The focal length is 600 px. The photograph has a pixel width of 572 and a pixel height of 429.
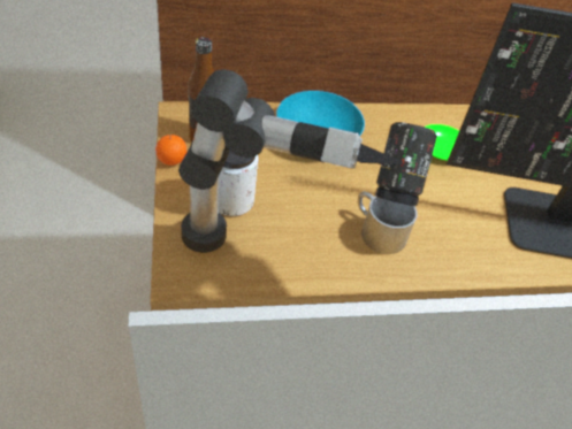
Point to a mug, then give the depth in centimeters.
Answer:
(390,215), 114.7 centimeters

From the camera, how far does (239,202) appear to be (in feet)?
3.604

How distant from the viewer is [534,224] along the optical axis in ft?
3.878

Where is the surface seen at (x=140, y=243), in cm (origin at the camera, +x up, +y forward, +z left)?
(-10.2, 210.6, 51.4)

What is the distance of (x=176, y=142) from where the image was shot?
1169 millimetres

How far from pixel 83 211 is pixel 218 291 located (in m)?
1.333

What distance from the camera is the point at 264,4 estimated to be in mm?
1566

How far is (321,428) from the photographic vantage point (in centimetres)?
106.9

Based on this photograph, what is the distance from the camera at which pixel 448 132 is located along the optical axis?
4.415 ft

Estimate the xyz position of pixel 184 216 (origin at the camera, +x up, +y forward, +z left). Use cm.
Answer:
(-0.4, 107.2, 18.3)

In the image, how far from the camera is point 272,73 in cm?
173.2

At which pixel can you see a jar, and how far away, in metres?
[413, 166], 0.822 metres

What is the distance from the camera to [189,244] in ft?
3.445

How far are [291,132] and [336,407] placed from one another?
0.475 m
